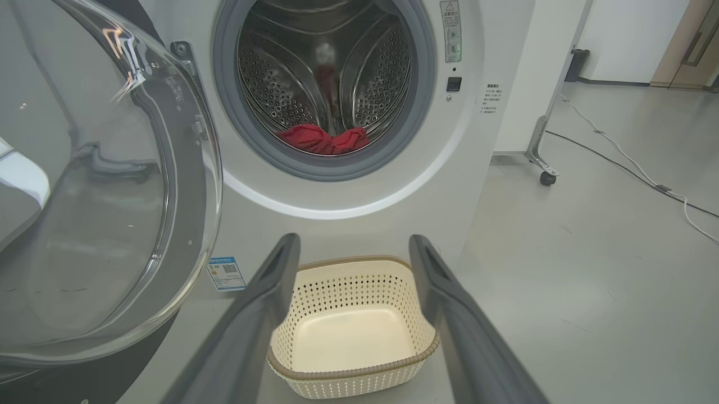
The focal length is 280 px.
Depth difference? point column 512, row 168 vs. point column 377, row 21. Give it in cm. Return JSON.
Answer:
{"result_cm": 59.3}
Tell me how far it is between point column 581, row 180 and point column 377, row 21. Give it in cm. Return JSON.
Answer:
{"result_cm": 106.5}
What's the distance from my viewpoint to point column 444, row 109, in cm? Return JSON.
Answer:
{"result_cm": 44.2}
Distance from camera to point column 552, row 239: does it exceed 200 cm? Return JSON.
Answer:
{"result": false}
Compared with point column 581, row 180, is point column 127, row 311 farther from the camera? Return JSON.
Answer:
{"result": false}
